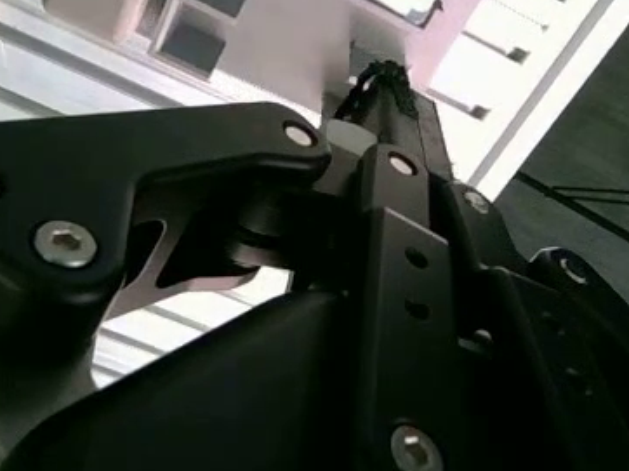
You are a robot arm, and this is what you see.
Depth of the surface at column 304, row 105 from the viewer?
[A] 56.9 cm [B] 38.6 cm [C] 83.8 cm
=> [B] 38.6 cm
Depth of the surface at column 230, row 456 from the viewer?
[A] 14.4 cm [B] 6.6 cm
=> [B] 6.6 cm
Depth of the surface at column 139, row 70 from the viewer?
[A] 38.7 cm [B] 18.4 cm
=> [A] 38.7 cm
